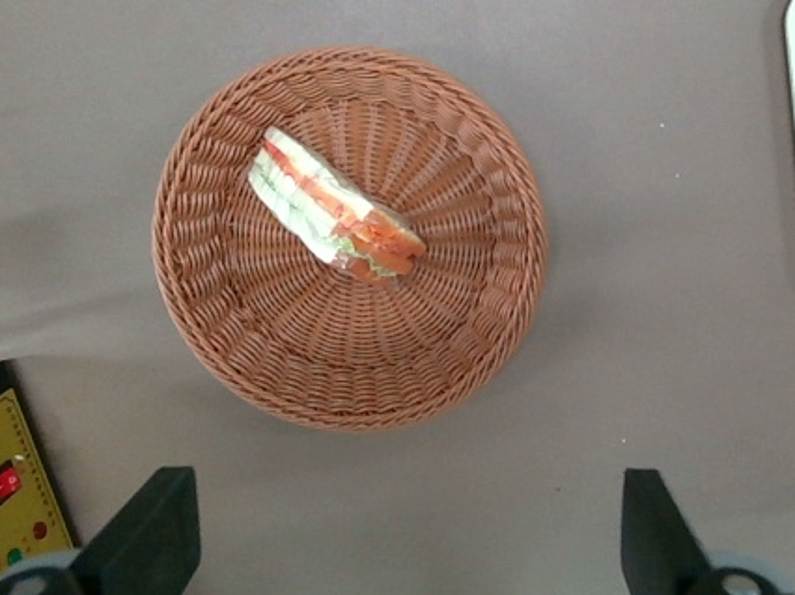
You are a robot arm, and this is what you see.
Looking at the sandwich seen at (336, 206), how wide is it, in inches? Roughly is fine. 2
